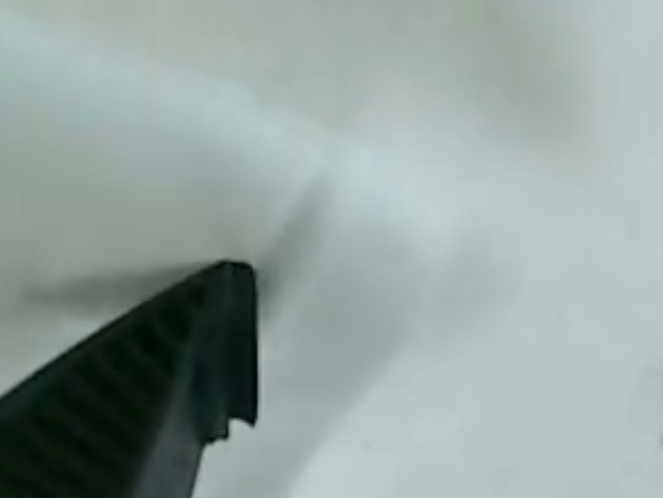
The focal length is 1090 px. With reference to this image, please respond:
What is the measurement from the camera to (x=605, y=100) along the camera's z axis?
147 mm

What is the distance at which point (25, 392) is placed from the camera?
4.25 inches

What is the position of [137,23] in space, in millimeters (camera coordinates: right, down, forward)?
(-25, -29, 141)

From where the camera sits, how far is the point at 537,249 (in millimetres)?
153

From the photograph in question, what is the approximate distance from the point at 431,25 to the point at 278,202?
0.031 meters

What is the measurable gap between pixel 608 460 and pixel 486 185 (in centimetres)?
4.5

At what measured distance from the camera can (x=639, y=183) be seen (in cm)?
15.1

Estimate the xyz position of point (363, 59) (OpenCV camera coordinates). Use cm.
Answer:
(0.4, -2.5, 14.4)

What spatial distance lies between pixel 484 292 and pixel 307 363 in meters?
0.027

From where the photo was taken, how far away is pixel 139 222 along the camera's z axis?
13.9 cm

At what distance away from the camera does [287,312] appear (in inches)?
5.80

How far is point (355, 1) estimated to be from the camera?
0.142 metres

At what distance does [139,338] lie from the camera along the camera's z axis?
118 millimetres

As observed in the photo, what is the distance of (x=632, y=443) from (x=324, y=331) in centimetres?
4.8

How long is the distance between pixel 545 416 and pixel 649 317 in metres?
0.020

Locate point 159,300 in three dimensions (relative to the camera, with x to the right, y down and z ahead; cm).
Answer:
(-2.0, 0.6, 12.6)

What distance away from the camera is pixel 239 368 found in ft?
0.424
